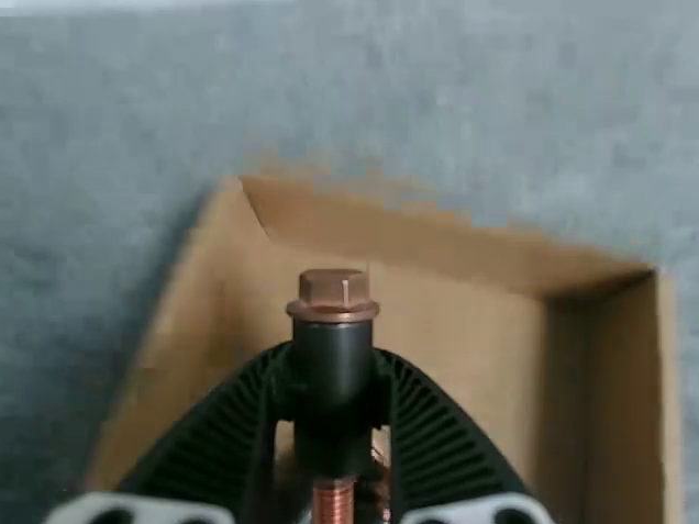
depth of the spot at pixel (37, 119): 228 millimetres.
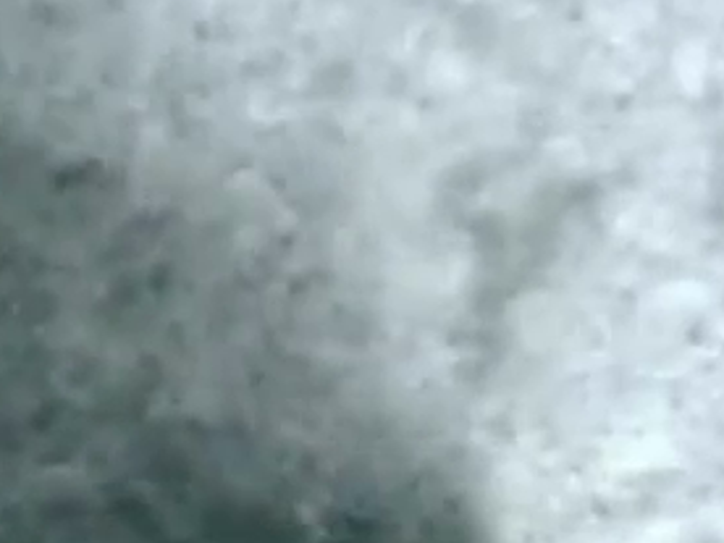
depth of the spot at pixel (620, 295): 120 millimetres.
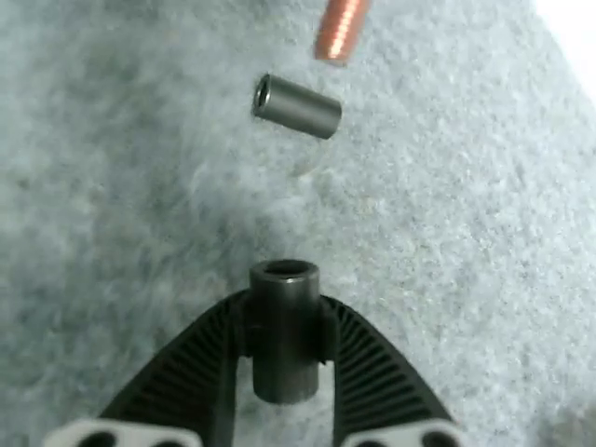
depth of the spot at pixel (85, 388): 109 millimetres.
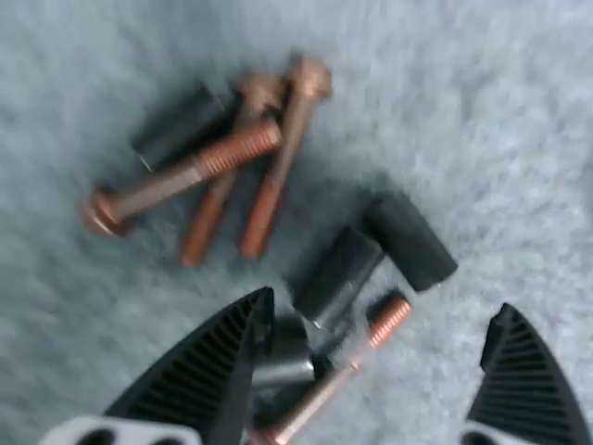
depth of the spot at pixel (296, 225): 150 millimetres.
